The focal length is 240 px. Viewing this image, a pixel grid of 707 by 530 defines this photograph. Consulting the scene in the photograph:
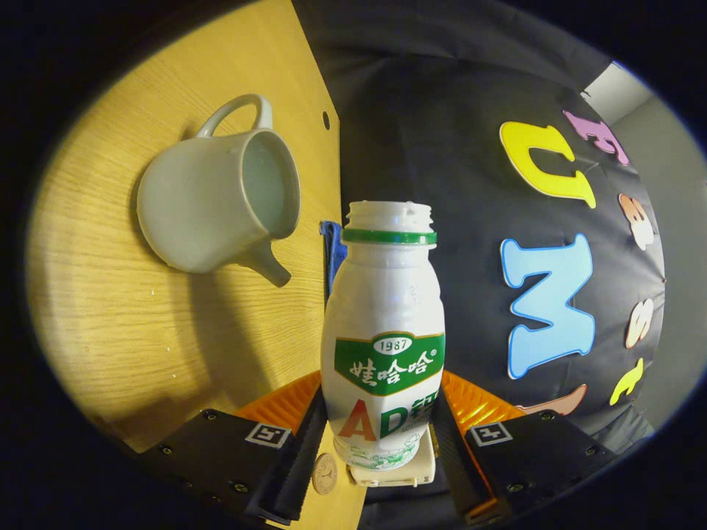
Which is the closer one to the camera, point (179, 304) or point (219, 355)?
point (179, 304)

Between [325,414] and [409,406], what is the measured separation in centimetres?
4.9

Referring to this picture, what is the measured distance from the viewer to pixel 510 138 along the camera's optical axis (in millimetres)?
431

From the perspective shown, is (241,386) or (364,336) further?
(241,386)

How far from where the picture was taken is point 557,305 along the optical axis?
37.2 centimetres

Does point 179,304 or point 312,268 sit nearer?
point 179,304

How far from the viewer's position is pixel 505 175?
0.434 m

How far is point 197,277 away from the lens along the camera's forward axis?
145 millimetres

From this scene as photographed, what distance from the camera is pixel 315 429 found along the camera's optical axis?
0.277 ft

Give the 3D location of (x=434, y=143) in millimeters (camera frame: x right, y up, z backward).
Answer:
(194, 347, -490)

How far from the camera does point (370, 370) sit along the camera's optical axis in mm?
80

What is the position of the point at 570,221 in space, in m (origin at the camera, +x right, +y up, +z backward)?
(0.520, 0.127, -0.379)

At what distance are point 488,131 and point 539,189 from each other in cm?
22.1

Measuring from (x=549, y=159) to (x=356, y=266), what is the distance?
0.691 metres

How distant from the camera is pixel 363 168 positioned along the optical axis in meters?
0.533

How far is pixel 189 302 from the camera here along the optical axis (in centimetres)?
13.4

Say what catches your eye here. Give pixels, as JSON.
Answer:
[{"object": "uncapped water bottle", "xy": [384, 331]}, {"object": "desk", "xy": [111, 324]}, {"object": "lidless teapot", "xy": [213, 206]}]

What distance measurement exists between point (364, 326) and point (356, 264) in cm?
2.6
